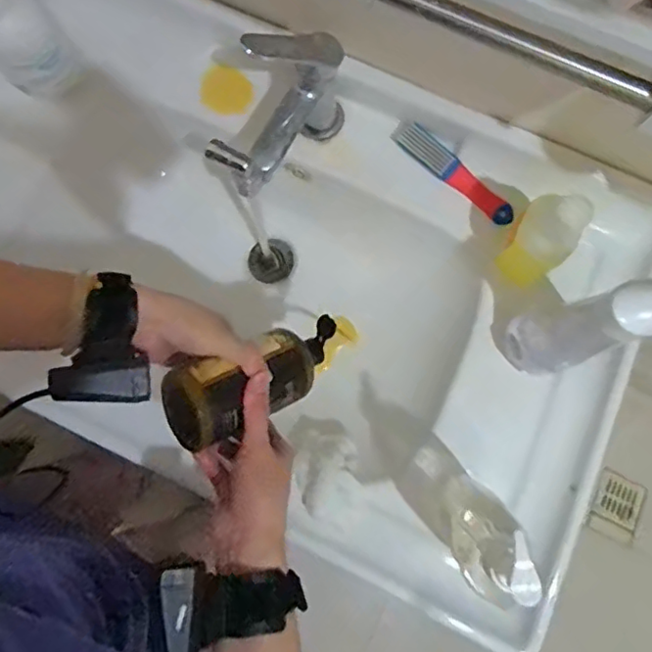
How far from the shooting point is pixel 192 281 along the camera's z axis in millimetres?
701

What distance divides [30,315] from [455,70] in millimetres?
669

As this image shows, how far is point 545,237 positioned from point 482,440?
217 millimetres

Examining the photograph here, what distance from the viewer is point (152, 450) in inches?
23.79

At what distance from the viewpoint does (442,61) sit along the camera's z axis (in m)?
0.802

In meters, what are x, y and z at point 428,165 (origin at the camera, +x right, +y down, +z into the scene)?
(0.114, -0.179, 0.627)

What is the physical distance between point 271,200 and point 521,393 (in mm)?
423

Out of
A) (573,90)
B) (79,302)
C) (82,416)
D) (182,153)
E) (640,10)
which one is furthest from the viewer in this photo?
(182,153)

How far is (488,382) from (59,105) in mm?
555

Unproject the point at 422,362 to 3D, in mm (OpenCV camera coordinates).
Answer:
(108, 37, 666)

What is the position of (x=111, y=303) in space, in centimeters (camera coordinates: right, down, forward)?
(-15.8, -1.9, 44.4)

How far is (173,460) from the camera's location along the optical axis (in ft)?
1.990

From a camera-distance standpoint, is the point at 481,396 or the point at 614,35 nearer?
the point at 614,35

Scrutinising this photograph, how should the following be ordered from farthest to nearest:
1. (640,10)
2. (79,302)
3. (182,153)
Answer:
(182,153) → (79,302) → (640,10)

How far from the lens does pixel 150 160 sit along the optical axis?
0.707 m

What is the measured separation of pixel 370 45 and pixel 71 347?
1.946 ft

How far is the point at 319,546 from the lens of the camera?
24.21 inches

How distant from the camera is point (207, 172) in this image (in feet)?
2.445

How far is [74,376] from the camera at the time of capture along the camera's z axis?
44.8 centimetres

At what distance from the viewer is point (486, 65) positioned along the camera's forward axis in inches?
31.30

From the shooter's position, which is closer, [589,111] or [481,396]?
[589,111]

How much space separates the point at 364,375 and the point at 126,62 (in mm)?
464

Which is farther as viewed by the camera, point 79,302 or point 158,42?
point 158,42
